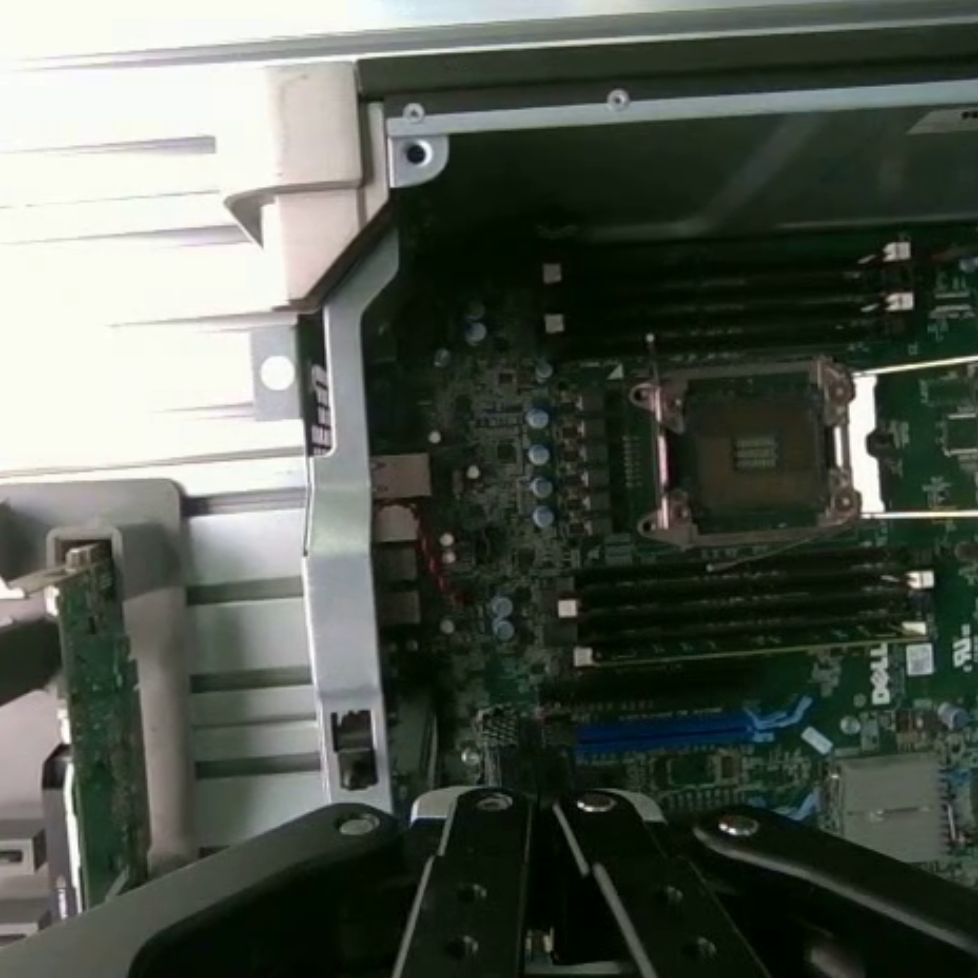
Does a 0.1 metres opening suffice to grasp the CPU socket across its width? Answer yes or no.
Yes
Tell me the distance from the viewpoint to the CPU socket. (Unit: m)
0.350 metres
